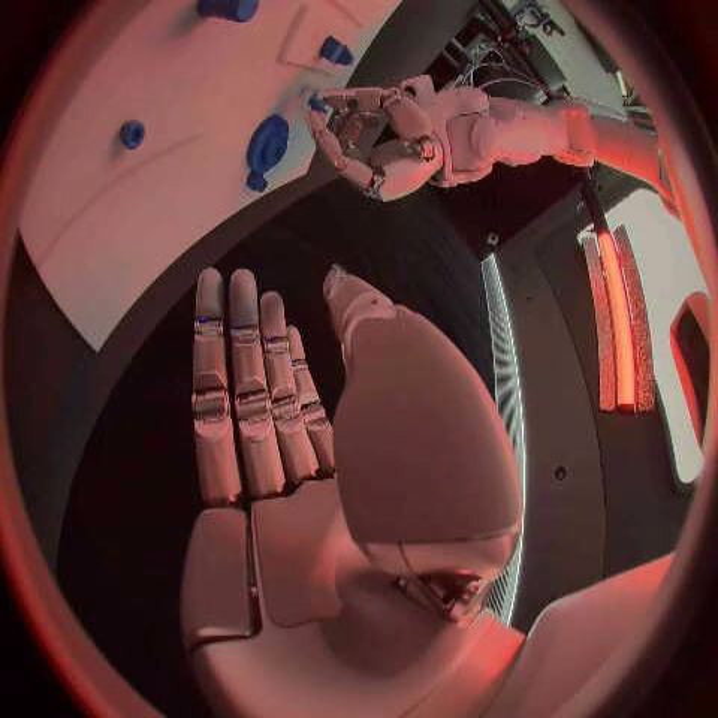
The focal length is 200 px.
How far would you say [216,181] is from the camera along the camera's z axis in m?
0.15

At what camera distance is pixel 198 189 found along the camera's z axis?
0.435 feet

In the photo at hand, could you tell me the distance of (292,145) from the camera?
23.0 cm

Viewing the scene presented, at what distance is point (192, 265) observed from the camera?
8.05 inches

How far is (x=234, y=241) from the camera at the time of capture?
27.7 cm

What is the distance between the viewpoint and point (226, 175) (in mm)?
157

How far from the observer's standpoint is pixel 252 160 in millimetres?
169

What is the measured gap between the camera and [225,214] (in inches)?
7.82

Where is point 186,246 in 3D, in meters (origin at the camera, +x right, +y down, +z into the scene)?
(-0.187, -0.099, 0.164)

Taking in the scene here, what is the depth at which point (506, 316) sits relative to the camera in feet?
6.27
